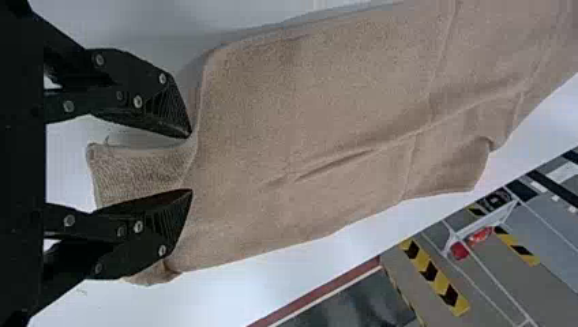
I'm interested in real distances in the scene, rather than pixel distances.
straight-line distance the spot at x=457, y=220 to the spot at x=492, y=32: 230.9 centimeters
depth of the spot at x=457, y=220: 231.3 centimeters
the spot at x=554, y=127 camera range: 61.9 centimeters
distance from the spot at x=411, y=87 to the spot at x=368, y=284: 334.2 centimeters
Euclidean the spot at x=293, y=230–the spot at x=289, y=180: 10.0 centimeters
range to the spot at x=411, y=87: 34.0 centimeters
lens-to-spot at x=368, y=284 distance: 327.4 centimeters
